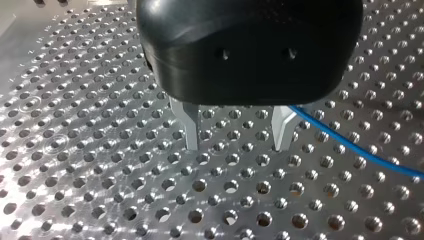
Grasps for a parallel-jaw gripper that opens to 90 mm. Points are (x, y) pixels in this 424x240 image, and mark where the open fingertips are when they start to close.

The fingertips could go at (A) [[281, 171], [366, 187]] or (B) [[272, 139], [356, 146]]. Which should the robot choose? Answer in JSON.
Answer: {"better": "B", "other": "slips"}

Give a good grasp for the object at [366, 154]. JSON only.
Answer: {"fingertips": [[326, 123], [330, 152]]}

